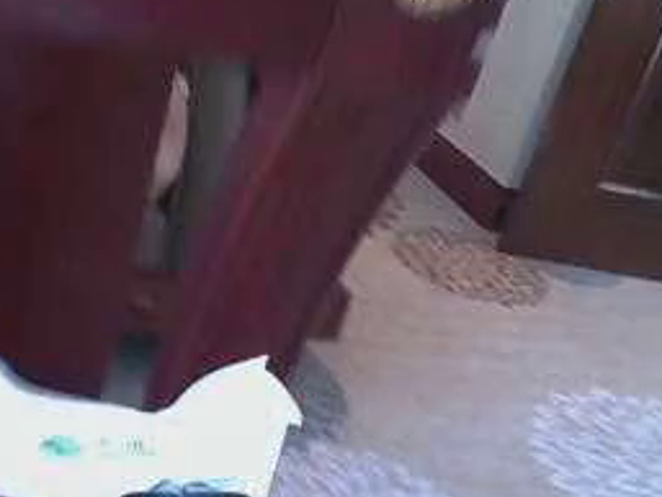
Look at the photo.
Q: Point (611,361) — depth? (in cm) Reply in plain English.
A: Point (611,361) appears at a camera distance of 177.4cm.
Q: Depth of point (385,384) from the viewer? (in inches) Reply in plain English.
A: From the viewpoint of this photo, point (385,384) is 59.1in away.
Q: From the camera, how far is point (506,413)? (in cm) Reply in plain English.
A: Seen from the camera, point (506,413) lies at a depth of 153.3cm.
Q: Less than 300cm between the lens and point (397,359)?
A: Yep
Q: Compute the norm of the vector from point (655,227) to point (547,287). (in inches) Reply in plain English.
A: The Euclidean distance from point (655,227) to point (547,287) measures 10.8in.
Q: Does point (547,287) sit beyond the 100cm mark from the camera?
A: Yep
